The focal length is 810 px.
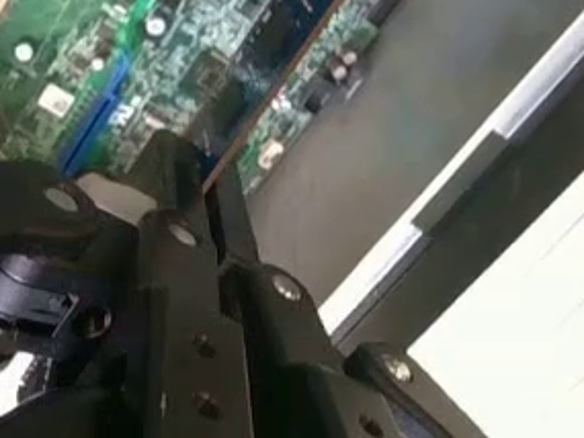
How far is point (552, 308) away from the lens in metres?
0.46

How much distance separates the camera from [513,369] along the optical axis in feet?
1.57

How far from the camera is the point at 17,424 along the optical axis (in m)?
0.07

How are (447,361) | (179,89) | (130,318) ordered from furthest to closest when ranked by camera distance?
(447,361) > (179,89) > (130,318)

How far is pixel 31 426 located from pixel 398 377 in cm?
5.7

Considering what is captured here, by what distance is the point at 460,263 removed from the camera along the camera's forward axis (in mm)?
227

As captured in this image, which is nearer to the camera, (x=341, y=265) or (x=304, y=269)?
(x=341, y=265)

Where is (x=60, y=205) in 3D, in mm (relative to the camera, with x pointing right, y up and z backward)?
(-32, 2, -108)

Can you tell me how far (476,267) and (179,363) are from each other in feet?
0.51

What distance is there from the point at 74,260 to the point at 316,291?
0.646ft

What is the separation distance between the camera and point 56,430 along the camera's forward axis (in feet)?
0.25

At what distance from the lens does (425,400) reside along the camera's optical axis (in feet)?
0.38

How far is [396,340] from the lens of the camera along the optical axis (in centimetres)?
23.6

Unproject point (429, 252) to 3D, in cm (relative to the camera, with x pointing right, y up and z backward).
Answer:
(3.6, -0.9, -22.5)

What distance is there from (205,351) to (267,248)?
0.852ft

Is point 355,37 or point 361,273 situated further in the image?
point 355,37

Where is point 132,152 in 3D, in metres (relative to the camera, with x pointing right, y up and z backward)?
(-0.073, 0.030, -0.364)

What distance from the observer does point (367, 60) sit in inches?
13.96

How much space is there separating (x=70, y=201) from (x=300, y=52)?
5.1 cm

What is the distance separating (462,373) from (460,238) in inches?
10.60

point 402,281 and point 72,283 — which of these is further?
point 402,281

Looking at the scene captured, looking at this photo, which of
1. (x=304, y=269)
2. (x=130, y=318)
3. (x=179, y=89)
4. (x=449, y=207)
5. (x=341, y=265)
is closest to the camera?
(x=130, y=318)

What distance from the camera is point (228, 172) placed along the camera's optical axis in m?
0.15
